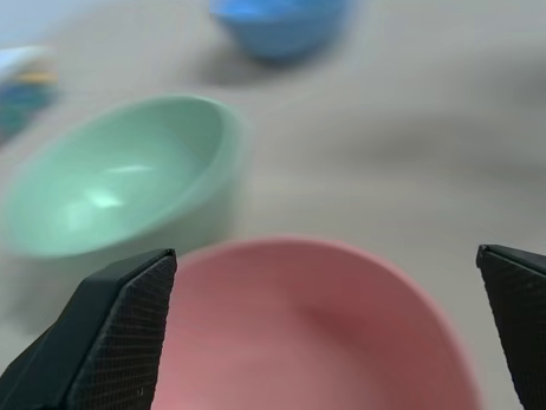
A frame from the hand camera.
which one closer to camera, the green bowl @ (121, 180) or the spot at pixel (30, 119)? The green bowl @ (121, 180)
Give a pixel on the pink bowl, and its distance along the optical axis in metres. (309, 376), 0.188 metres
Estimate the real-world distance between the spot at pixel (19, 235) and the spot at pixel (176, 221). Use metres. 0.095 metres
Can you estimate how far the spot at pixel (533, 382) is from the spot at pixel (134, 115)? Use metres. 0.281 metres
